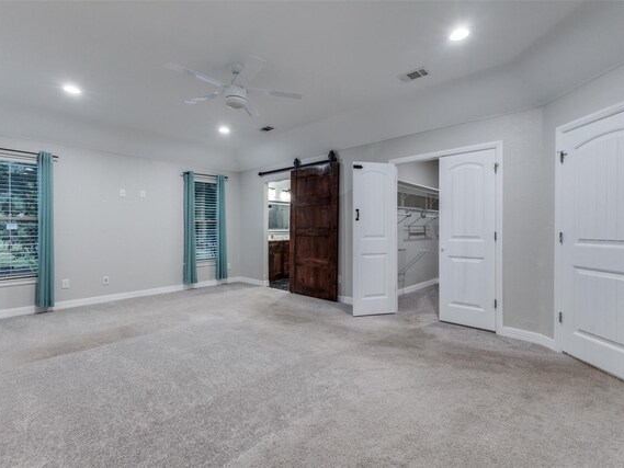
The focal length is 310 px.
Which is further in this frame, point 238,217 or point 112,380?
point 238,217

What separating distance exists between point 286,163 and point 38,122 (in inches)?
143

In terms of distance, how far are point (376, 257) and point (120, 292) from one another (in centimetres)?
427

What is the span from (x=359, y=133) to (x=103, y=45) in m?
3.13

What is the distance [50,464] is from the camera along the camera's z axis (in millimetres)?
1546

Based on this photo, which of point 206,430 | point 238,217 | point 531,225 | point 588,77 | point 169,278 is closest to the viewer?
point 206,430

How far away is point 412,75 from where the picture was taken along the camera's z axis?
324 centimetres

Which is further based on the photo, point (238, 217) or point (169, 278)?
point (238, 217)

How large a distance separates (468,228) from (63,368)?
4294 mm

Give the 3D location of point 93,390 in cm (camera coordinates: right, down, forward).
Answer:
(-159, 115, 228)

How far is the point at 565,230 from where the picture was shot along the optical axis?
296 cm

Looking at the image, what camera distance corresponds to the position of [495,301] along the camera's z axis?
11.6 ft

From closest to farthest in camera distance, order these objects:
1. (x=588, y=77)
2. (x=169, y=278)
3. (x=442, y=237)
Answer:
(x=588, y=77) < (x=442, y=237) < (x=169, y=278)

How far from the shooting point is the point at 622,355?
2.44 m

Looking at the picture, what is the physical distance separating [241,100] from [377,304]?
3013 mm

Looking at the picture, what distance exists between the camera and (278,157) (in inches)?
230

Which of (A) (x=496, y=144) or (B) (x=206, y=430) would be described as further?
(A) (x=496, y=144)

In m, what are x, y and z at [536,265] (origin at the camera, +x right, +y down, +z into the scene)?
(2.32, 0.33, 3.24)

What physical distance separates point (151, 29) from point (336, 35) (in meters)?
1.49

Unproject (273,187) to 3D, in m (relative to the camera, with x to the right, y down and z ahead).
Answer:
(-0.96, -1.15, 7.78)

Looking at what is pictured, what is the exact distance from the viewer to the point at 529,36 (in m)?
2.58

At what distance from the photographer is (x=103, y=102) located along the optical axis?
3.88 metres

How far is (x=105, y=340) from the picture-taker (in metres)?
3.32
